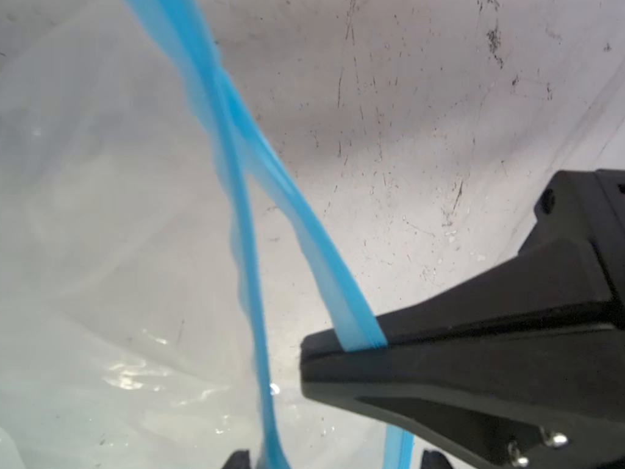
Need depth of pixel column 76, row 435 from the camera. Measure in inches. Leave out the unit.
7.9
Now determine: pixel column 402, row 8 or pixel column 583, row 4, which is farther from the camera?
pixel column 583, row 4
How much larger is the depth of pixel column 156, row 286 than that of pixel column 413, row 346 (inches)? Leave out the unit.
4.2
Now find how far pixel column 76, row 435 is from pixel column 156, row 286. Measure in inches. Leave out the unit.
2.8
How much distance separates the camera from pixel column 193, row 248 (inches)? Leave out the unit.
8.5
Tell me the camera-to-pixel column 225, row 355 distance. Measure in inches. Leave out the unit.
9.0
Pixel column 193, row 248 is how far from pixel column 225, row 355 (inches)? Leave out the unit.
2.3
